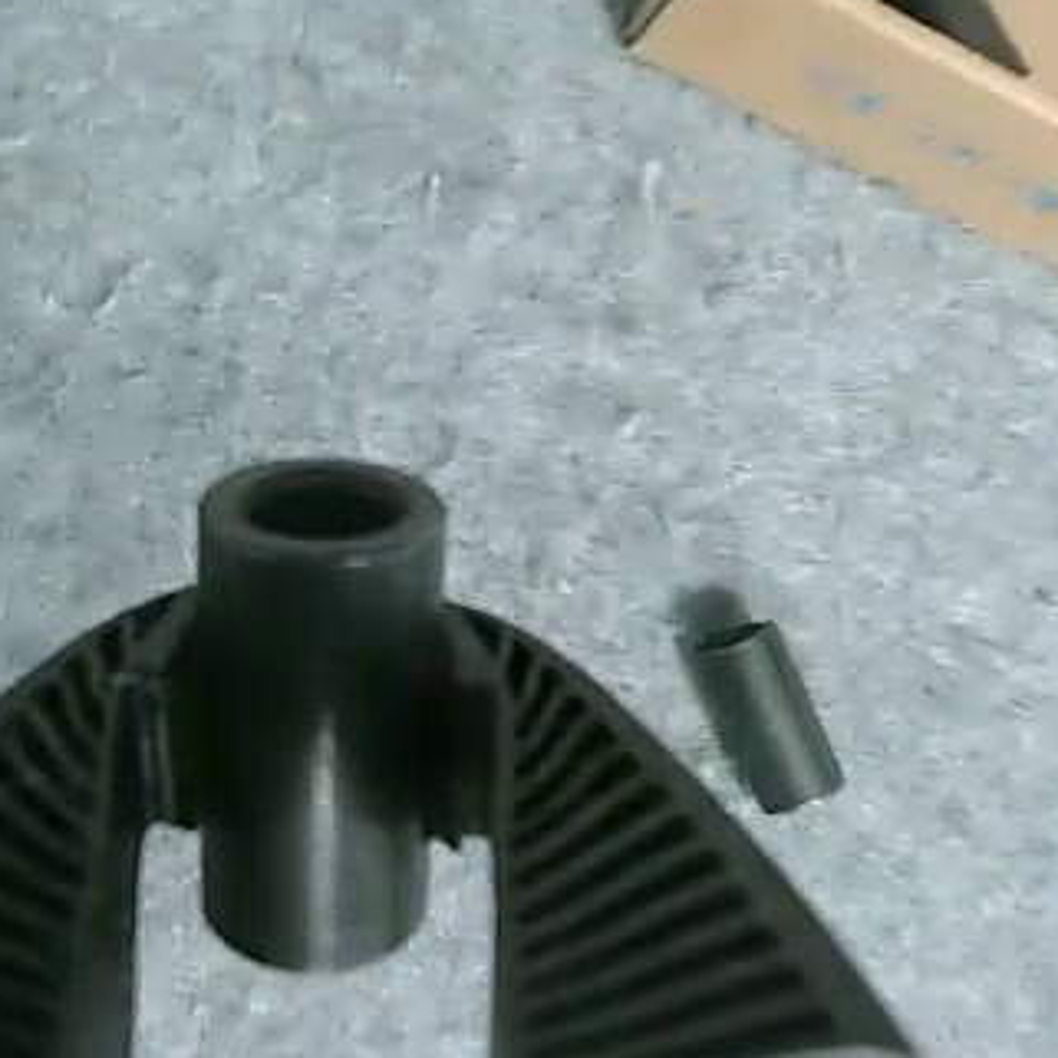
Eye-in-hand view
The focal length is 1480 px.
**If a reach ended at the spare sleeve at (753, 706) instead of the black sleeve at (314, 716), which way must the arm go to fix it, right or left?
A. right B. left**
B

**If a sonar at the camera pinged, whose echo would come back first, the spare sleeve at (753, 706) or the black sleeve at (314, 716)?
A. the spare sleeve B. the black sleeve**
B

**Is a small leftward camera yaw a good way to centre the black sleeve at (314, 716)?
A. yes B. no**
A

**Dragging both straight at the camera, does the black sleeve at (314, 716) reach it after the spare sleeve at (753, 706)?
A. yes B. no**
B

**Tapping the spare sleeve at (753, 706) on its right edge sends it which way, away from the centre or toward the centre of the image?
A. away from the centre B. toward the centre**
B

